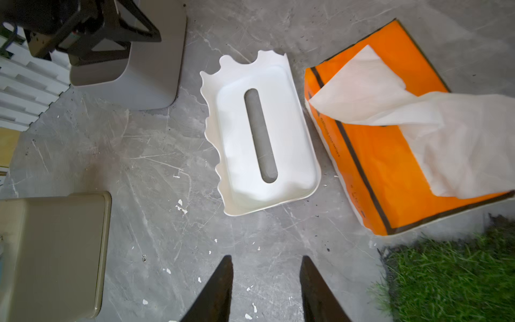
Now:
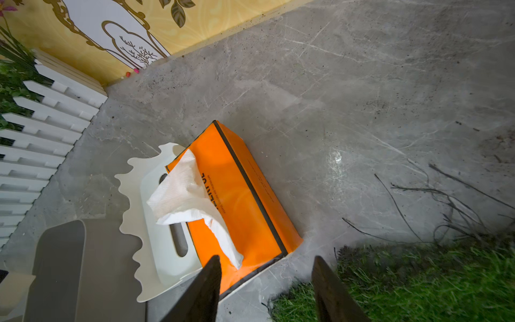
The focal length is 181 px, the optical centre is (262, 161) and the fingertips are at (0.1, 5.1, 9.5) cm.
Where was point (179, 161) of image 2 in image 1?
[353, 59]
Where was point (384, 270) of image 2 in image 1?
out of view
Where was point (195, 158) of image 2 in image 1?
[380, 58]
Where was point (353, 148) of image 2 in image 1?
out of view
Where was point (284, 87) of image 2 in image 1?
[450, 15]
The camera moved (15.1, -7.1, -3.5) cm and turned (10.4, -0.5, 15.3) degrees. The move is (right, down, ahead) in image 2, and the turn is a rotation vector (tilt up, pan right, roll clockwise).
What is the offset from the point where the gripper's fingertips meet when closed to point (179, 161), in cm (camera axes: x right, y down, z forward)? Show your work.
In image 1: (353, 59)
Lens distortion: small
With the camera's turn undone = (353, 59) rotated by (-10.4, 0.5, -15.3) degrees = (323, 80)
Parallax in x = 323 - 179 = 144 px
Pixels from centre = 323 - 262 = 61 px
Depth = (focal length · move right - pixels from centre · move ahead) / parallax = (181 · 15.1 - 61 · (-3.5)) / 144 = (2733.1 - (-213.5)) / 144 = 2946.6 / 144 = 20.5 cm
Right of the camera = (x - centre x) · depth / focal length = (179 - 262) · 20.5 / 181 = -9.4 cm
Down from the camera = (y - centre y) · depth / focal length = (161 - 161) · 20.5 / 181 = 0.0 cm
Offset = (right, down, depth) - fingertips = (-9.4, 0.0, 20.5) - (0.1, 5.1, 9.5) = (-9.5, -5.1, 11.0) cm
Between the fingers? no
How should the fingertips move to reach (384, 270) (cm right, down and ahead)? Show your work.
In image 1: out of view, so can't triangulate
Depth by eye ≈ 17.5 cm
Right of the camera ≈ 11.8 cm
Down from the camera ≈ 9.8 cm
Offset = (right, down, depth) - fingertips = (11.8, 9.8, 17.5) - (0.1, 5.1, 9.5) = (11.7, 4.7, 8.0) cm
Between the fingers? no
